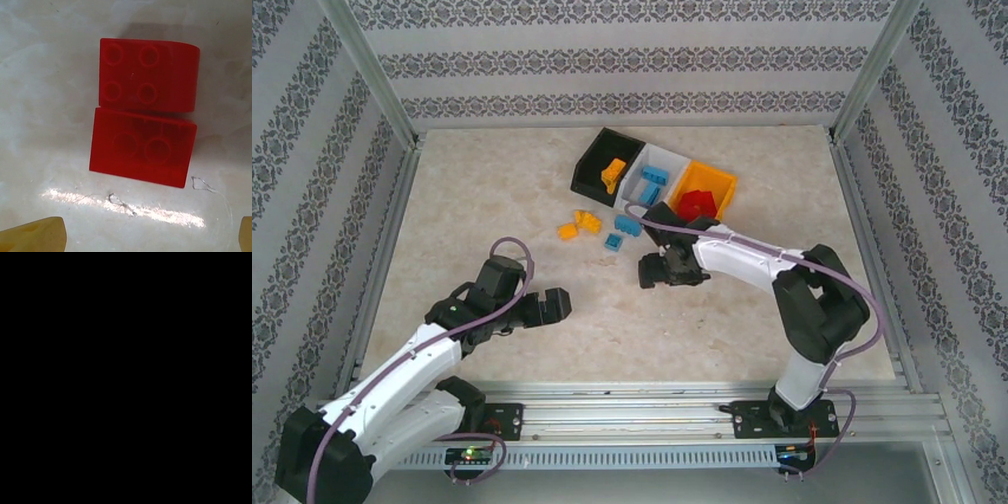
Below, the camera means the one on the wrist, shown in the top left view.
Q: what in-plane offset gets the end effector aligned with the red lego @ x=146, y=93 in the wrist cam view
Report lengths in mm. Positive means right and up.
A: [-3, 46]
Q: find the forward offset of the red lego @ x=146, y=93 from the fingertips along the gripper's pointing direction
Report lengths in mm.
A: 37
